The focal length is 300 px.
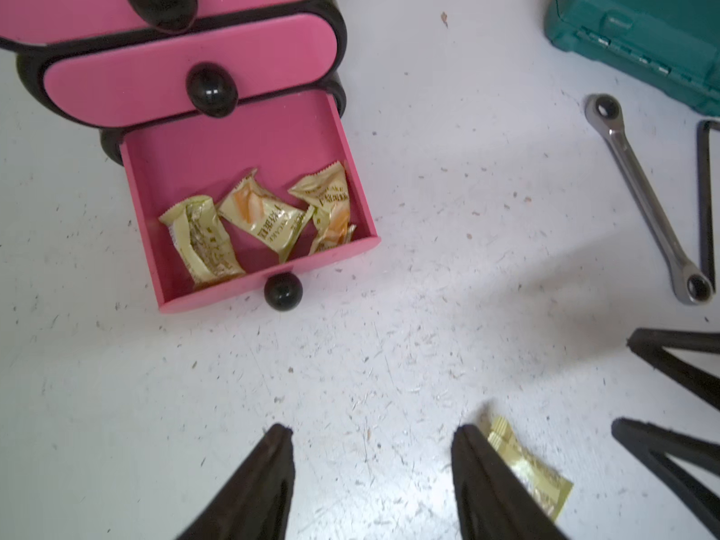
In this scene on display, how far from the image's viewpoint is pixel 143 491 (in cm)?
23.7

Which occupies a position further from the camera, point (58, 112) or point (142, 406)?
point (142, 406)

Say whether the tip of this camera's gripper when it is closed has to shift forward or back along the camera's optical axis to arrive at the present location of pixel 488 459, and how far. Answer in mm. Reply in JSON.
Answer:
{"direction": "back", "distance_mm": 21}

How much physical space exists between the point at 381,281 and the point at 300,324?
8.1 centimetres

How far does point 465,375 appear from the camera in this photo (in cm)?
26.5

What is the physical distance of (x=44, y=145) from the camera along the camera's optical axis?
287 millimetres

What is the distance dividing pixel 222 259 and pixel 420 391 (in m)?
0.193

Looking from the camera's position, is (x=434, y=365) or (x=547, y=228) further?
(x=547, y=228)

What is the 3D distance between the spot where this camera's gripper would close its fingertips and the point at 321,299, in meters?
0.183

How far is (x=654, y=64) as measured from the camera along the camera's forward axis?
12.19 inches

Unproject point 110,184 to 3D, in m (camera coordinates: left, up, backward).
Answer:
(0.224, 0.072, -0.283)

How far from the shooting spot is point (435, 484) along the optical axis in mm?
247

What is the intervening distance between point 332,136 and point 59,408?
30.2 centimetres

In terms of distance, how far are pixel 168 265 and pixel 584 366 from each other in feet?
1.227

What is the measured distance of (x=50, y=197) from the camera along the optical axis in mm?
278

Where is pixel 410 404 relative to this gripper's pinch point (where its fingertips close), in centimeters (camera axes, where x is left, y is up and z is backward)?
(-3.9, -5.9, -16.3)

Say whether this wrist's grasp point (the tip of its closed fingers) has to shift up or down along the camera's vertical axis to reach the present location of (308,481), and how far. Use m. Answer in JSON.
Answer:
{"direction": "down", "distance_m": 0.108}

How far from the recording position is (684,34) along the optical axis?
28.9 cm

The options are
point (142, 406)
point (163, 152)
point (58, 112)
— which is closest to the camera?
point (58, 112)

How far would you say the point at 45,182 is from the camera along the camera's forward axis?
28.0 cm

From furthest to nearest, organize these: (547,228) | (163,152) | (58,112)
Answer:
1. (547,228)
2. (163,152)
3. (58,112)

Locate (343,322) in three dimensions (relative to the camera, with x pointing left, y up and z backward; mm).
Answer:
(14, -44, -269)

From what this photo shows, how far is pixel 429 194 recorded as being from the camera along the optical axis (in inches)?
11.69

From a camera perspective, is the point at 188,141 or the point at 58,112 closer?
the point at 58,112

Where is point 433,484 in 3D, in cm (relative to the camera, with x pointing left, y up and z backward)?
(-6.2, -16.7, -24.7)

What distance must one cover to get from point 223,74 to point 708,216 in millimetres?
475
